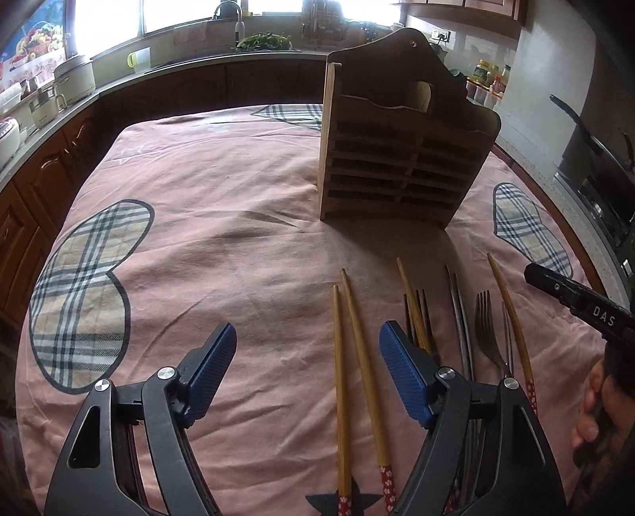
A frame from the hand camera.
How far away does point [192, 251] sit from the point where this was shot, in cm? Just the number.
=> 18.6
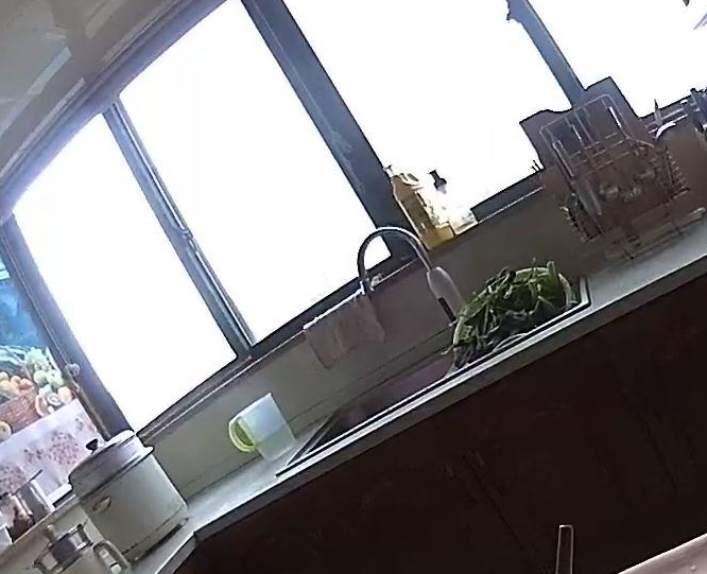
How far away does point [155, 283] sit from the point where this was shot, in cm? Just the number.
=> 232.2
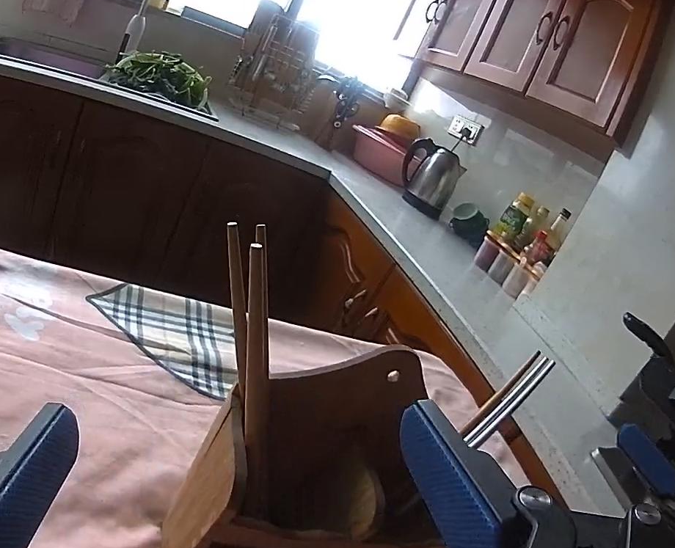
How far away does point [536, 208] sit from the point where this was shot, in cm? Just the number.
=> 128.2
